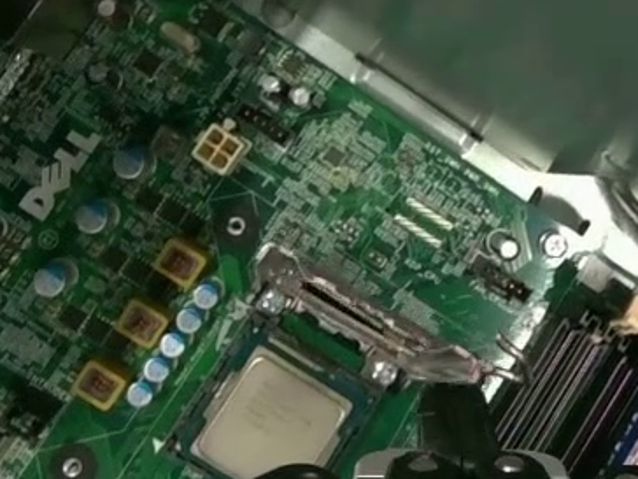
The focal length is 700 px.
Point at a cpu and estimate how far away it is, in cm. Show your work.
Pixel: (270, 413)
Edge pixels: (223, 397), (327, 462)
Span in the image = sqrt((327 - 223)^2 + (462 - 397)^2) = 123 px
Real span ≈ 3.3 cm
Distance from the camera = focal length * real span / span in the image = 700 * 3.3 / 123 = 18.8 cm
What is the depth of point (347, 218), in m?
0.192
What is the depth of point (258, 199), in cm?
18.9
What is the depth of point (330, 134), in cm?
19.3
